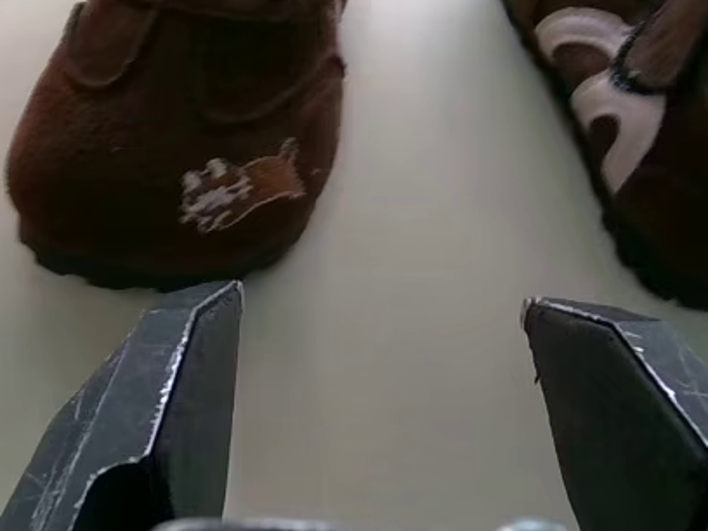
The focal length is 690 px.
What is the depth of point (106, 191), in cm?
17.1
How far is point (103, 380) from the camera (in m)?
0.069
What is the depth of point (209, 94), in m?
0.175
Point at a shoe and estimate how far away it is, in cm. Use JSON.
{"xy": [172, 157], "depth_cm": 17.3}
